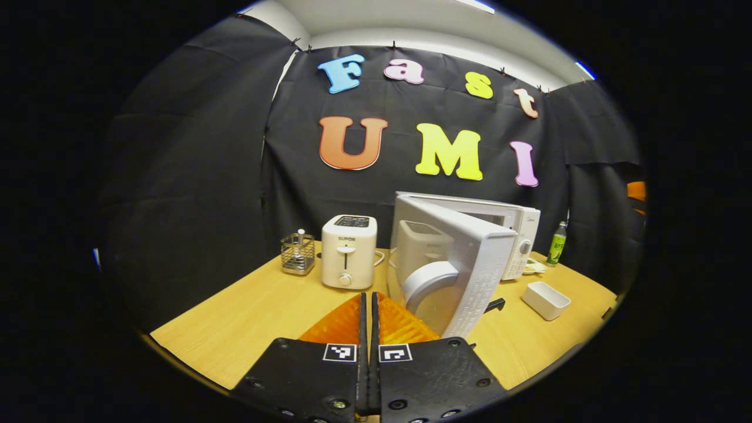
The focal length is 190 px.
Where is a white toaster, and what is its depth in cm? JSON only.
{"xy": [348, 231], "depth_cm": 38.4}
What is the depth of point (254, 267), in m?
0.720
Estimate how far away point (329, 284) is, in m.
0.397
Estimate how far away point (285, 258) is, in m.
0.438
